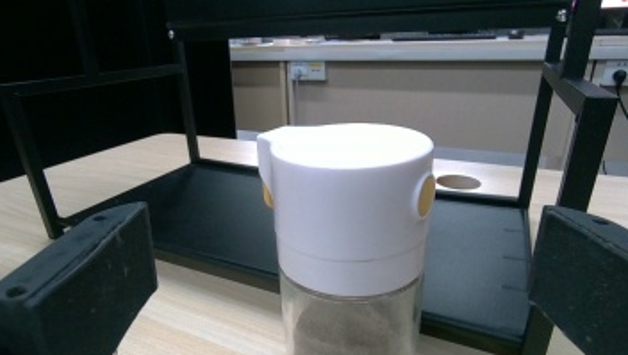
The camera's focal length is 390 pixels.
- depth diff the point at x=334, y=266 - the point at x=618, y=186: -31 centimetres
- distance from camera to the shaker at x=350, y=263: 13 centimetres
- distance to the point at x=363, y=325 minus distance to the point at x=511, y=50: -136 centimetres
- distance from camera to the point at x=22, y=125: 31 centimetres
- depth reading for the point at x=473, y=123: 166 centimetres
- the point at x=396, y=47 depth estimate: 168 centimetres
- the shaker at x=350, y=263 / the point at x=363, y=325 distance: 3 centimetres
